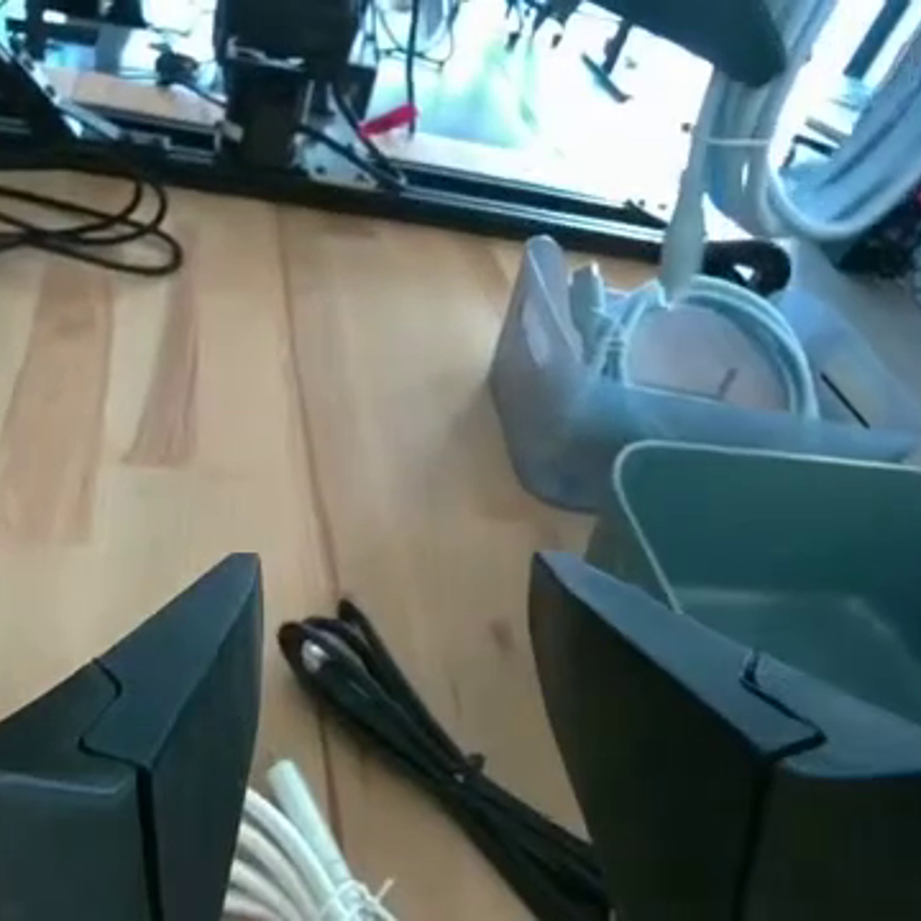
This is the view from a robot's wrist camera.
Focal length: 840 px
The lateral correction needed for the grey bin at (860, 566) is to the right.
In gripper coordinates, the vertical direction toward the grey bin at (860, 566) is down.
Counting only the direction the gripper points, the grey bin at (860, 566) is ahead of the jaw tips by 26.5 cm.
